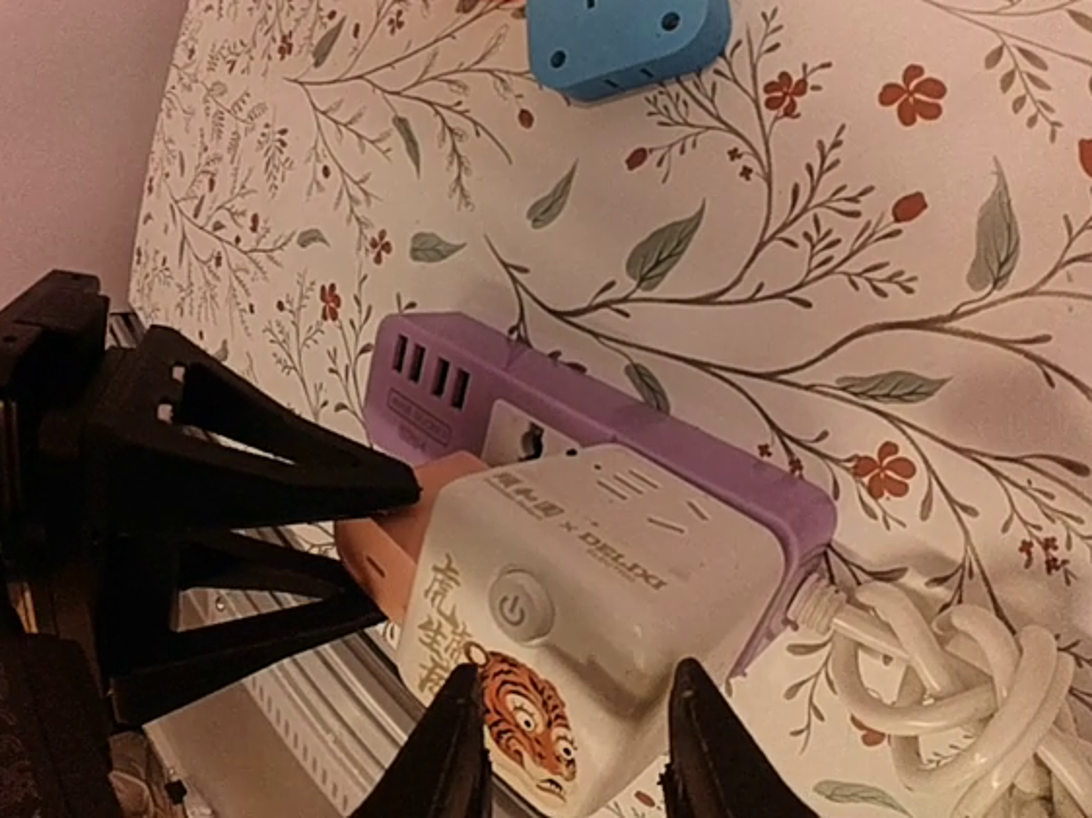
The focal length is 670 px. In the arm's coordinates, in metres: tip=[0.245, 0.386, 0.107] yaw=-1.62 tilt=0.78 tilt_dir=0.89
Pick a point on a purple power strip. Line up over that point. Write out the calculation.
Purple power strip: at (440, 372)
Spot straight below the gripper: (601, 672)
Offset right in the picture ≈ -0.103 m
Offset up in the picture ≈ 0.046 m
Picture right, in the arm's axes = (cos(yaw), sin(yaw)) = (cos(-1.62), sin(-1.62)) = (-0.049, -0.999)
Picture up, in the arm's axes = (-sin(yaw), cos(yaw)) = (0.999, -0.049)
Move = offset right · picture right + offset up · picture up = -0.103 · (-0.049, -0.999) + 0.046 · (0.999, -0.049) = (0.051, 0.101) m
Target = tip + move = (0.245, 0.386) + (0.051, 0.101) = (0.296, 0.487) m
Length of the move = √(0.051² + 0.101²) = 0.113 m
Lined up already (within 0.02 m)? 0.113 ≥ 0.02, so no
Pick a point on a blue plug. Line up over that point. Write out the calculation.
Blue plug: at (626, 6)
Spot straight below the gripper: (601, 672)
Offset right in the picture ≈ -0.037 m, ignoring height (the point only appears right of the landing spot because of the viewpoint)
Offset up in the picture ≈ 0.152 m
Picture right, in the arm's axes = (cos(yaw), sin(yaw)) = (cos(-1.62), sin(-1.62)) = (-0.049, -0.999)
Picture up, in the arm's axes = (-sin(yaw), cos(yaw)) = (0.999, -0.049)
Move = offset right · picture right + offset up · picture up = -0.037 · (-0.049, -0.999) + 0.152 · (0.999, -0.049) = (0.154, 0.030) m
Target = tip + move = (0.245, 0.386) + (0.154, 0.030) = (0.399, 0.416) m
Length of the move = √(0.154² + 0.030²) = 0.157 m
Lined up already (within 0.02 m)? 0.157 ≥ 0.02, so no
